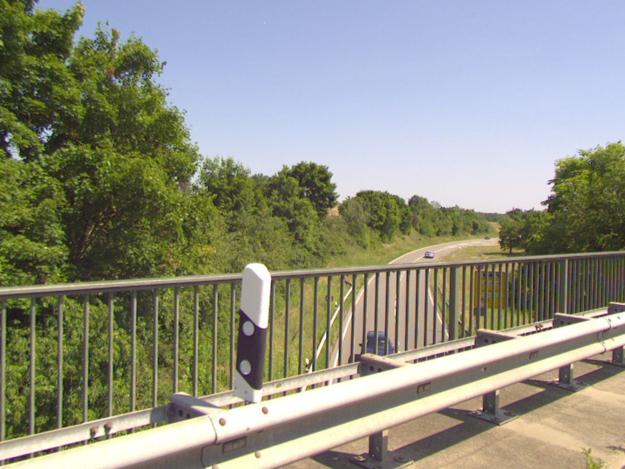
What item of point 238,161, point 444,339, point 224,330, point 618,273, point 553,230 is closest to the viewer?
point 618,273

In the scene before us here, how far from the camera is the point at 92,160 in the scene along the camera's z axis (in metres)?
15.1

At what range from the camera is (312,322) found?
45.0m

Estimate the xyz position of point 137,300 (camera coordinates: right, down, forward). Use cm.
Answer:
(-569, 205, 1850)

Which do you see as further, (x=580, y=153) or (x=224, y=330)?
(x=580, y=153)

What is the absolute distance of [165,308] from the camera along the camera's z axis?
2131 cm

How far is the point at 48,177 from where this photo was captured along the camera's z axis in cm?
1646

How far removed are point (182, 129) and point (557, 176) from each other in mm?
28520

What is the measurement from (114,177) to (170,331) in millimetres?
10626

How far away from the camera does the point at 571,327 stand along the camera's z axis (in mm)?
8027

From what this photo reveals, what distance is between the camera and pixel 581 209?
29.9 metres

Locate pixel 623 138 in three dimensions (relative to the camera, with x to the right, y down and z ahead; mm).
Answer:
(17257, -5184, 34020)

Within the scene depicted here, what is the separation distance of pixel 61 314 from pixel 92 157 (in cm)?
436

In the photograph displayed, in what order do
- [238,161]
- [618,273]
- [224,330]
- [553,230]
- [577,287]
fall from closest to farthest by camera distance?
[577,287]
[618,273]
[224,330]
[553,230]
[238,161]

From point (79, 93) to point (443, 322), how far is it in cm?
3967

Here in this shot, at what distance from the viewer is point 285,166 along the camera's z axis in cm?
7475

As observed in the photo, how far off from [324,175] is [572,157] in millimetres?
39985

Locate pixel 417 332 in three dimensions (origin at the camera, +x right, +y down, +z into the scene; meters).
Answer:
(7.79, 7.08, 44.63)

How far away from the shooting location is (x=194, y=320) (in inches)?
860

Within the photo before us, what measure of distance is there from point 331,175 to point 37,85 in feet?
197

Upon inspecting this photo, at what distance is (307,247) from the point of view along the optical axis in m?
60.1

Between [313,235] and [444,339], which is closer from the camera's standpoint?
[444,339]
